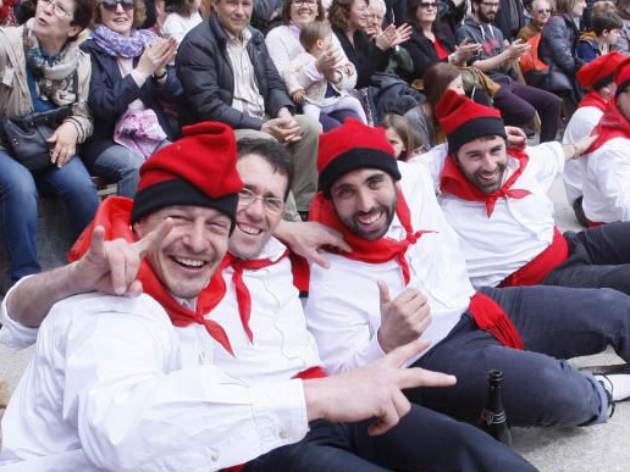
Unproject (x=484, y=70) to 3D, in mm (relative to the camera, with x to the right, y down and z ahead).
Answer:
(1609, -1572, 6924)

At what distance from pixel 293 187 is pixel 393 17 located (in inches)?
136

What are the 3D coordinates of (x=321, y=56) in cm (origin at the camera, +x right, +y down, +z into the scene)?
(5, -124, 510)

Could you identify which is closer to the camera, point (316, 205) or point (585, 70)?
point (316, 205)

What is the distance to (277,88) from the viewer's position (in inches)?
195

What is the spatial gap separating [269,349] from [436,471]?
628 mm

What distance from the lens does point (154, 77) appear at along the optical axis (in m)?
4.57

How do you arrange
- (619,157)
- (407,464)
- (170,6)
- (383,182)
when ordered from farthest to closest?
1. (170,6)
2. (619,157)
3. (383,182)
4. (407,464)

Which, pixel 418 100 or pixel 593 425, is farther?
pixel 418 100

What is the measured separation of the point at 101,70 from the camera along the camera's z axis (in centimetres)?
429

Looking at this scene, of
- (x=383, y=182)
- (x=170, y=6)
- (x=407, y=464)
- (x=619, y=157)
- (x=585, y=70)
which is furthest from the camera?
(x=170, y=6)

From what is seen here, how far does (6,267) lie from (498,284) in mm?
2782

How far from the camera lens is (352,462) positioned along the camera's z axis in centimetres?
198

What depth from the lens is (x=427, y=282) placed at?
2.66 metres

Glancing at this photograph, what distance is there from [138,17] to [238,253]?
2.98m

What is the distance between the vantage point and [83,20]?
13.4 ft

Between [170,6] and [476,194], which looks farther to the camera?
[170,6]

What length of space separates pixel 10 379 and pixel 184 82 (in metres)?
2.12

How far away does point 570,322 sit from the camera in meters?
2.75

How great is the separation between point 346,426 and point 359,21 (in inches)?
163

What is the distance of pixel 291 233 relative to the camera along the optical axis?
2.52 m

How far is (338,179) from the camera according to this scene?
2574mm

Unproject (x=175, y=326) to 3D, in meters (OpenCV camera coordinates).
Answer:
(-0.37, 0.24, 1.91)
